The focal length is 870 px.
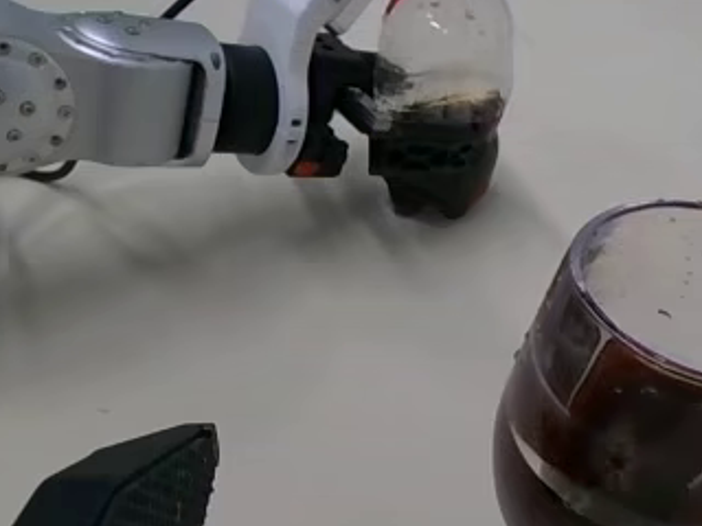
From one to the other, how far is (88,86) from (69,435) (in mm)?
139

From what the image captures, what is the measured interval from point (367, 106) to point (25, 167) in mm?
161

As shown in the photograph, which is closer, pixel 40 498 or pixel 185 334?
pixel 40 498

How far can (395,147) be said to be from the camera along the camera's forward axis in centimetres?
43.8

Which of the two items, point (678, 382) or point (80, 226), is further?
point (80, 226)

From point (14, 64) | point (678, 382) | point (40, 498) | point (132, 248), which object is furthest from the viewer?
point (132, 248)

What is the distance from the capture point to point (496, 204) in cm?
47.8

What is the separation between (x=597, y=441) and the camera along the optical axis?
163 mm

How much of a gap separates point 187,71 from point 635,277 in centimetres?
25.0

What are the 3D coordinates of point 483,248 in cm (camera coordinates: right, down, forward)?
(6.9, -0.7, 44.9)

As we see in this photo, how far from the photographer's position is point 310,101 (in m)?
0.427

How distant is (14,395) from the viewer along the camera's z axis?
0.365 metres

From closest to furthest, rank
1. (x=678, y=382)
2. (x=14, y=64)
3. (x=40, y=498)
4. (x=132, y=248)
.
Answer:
(x=40, y=498)
(x=678, y=382)
(x=14, y=64)
(x=132, y=248)

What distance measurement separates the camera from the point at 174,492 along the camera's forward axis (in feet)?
0.286

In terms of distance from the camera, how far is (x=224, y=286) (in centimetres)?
42.1

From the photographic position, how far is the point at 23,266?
427 mm

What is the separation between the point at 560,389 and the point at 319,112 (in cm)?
28.4

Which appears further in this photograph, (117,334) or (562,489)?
(117,334)

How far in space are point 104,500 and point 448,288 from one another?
0.357m

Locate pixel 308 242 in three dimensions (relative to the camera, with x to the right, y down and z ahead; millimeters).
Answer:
(-21, -10, 449)

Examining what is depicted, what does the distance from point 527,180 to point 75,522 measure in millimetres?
447

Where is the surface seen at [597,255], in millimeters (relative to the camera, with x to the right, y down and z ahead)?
(52, -2, 181)

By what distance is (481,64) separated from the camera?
418mm
